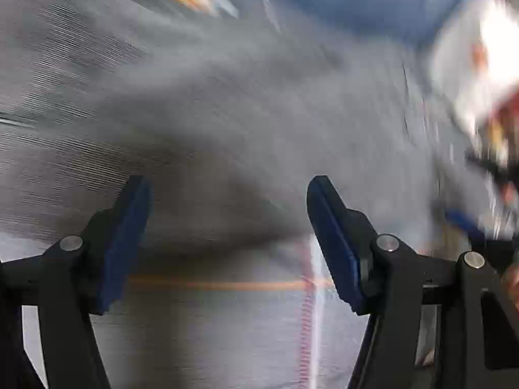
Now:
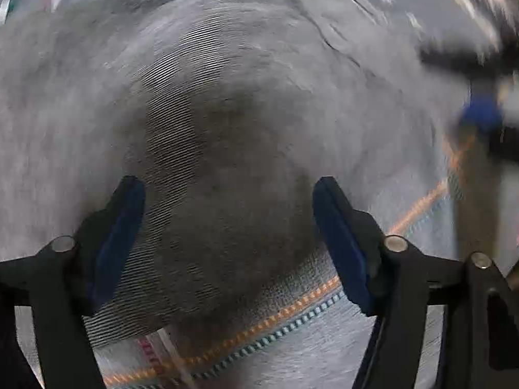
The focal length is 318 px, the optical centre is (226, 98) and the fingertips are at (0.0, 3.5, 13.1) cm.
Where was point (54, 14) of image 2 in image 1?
[280, 36]
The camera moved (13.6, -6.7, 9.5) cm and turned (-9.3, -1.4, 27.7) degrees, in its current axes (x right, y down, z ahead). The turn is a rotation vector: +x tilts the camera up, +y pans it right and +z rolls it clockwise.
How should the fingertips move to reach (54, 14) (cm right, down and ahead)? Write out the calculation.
In image 1: (280, 36)
Lens distortion: too large to triangulate
Estimated depth ~ 20.9 cm
Right of the camera ~ -13.0 cm
Down from the camera ~ -6.4 cm
Offset = (right, down, depth) - fingertips = (-13.0, -6.4, 20.9) - (0.0, 3.5, 13.1) = (-13.0, -9.9, 7.8) cm
Would closing now pinch that exact spot? no
